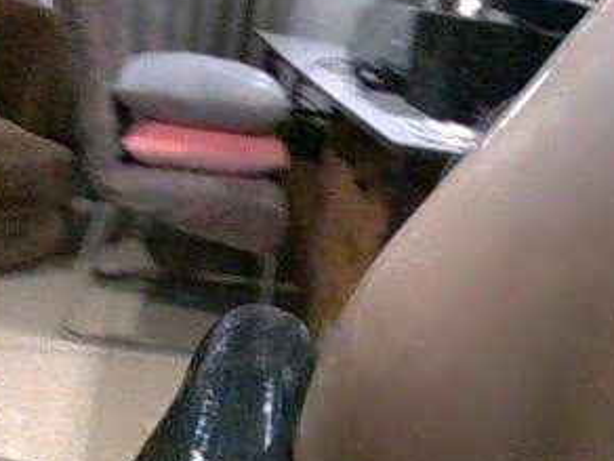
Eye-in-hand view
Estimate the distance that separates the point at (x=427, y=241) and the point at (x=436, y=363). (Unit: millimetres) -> 9 mm.
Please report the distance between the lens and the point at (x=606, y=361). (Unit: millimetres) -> 55 mm.
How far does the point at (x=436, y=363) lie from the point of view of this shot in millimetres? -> 56 mm.
